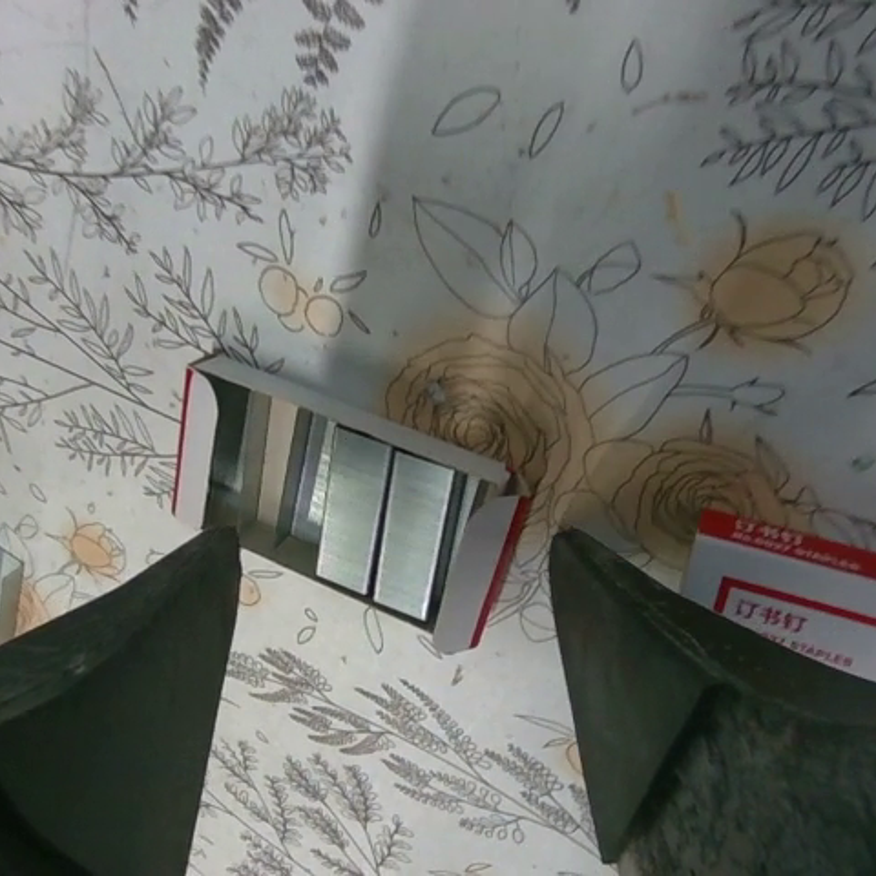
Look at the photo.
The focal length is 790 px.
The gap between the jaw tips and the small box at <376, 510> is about 0.9 centimetres.
